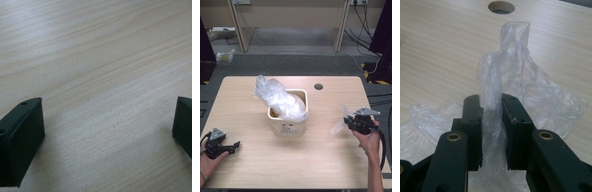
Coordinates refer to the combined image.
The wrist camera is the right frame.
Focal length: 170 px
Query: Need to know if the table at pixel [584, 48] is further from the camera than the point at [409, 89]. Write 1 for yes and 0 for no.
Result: 1
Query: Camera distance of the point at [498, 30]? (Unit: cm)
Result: 28.2
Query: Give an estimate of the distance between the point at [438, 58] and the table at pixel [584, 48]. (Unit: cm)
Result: 21.4
